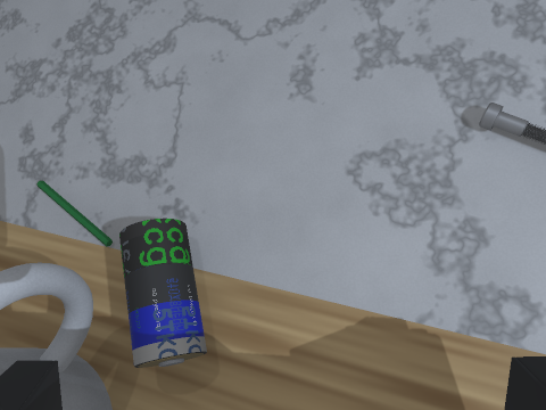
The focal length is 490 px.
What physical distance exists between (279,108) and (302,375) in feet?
0.349

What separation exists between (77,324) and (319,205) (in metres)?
0.099

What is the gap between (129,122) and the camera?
0.741 ft

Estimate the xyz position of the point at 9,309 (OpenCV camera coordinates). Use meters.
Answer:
(-0.117, 0.046, 0.214)

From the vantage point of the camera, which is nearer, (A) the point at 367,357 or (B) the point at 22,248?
(A) the point at 367,357

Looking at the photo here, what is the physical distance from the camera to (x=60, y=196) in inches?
8.71

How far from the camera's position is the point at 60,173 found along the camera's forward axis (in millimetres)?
228

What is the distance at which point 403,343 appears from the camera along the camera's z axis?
16.8 centimetres

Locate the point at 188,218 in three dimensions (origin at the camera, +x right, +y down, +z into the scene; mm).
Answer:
(-36, 5, 204)

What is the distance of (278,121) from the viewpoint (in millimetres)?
205

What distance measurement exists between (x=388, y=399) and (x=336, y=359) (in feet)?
0.069

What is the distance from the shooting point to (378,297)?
0.574ft

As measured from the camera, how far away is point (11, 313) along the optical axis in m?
0.213

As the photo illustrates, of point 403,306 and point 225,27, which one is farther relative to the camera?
point 225,27

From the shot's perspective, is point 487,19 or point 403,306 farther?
point 487,19

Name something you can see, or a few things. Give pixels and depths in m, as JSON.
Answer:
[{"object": "battery", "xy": [160, 293], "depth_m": 0.170}, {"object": "bolt", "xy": [520, 126], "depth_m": 0.171}]

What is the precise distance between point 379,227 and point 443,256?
24 millimetres

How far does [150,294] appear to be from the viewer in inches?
6.67
